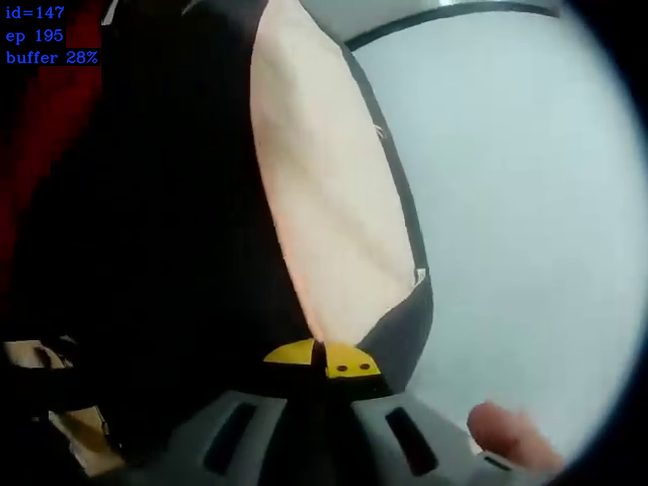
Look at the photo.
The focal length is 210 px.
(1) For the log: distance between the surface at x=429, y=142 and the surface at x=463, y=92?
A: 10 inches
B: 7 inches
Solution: A
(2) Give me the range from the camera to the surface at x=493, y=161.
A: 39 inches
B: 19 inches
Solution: B
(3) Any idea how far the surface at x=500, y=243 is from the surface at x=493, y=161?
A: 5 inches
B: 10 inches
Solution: B
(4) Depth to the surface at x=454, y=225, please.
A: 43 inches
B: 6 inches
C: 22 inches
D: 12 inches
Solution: C
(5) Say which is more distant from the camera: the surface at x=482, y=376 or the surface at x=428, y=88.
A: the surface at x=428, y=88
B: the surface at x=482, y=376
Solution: A
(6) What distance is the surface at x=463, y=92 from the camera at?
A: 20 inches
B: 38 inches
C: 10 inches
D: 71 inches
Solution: A
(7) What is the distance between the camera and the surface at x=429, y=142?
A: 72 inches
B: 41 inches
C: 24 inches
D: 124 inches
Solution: C
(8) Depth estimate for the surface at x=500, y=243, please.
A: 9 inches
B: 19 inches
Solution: B
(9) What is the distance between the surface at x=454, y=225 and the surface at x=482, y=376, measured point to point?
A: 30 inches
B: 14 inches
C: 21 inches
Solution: C
